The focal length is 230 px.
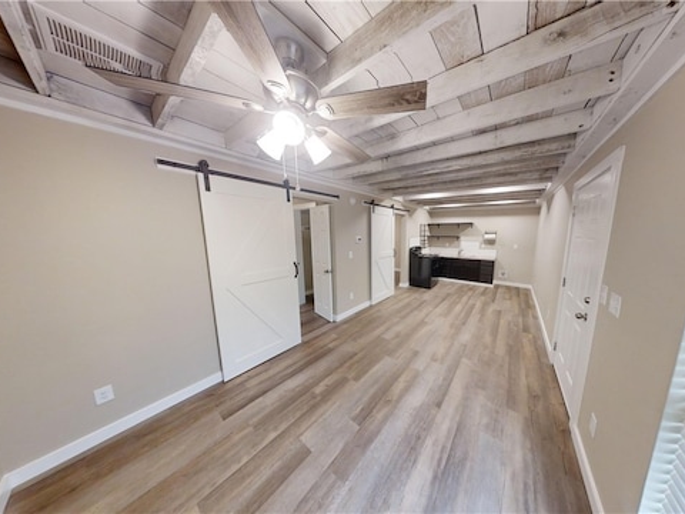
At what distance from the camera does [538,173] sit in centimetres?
271

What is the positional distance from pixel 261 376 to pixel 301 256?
244cm

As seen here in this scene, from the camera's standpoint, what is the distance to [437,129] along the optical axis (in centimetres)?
175

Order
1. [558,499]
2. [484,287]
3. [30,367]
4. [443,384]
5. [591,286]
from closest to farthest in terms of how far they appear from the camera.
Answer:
[558,499]
[591,286]
[30,367]
[443,384]
[484,287]

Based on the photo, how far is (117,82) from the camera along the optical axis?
1.19m

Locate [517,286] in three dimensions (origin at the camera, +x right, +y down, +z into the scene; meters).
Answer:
(4.39, 0.71, 4.90)

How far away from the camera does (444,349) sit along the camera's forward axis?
2.71 metres

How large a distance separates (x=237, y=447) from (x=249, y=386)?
69cm

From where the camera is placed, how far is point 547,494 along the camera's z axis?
46.3 inches

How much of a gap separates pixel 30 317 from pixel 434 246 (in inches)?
249

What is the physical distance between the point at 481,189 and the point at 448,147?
198 centimetres

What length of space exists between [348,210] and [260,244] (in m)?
1.50

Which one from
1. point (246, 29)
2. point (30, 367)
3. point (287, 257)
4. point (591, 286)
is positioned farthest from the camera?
point (287, 257)

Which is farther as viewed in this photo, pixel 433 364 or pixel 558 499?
pixel 433 364

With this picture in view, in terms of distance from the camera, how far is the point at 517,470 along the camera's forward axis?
4.35 feet

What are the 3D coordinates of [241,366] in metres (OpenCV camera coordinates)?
(-0.97, 1.17, 2.71)

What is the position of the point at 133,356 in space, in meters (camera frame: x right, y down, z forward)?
(-1.54, 0.78, 2.14)

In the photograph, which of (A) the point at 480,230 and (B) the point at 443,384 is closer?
(B) the point at 443,384

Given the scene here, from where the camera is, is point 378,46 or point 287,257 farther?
point 287,257

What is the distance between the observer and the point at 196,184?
90.3 inches

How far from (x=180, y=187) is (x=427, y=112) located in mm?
2106

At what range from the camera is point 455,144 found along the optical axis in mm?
2064

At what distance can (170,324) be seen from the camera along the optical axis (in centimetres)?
228
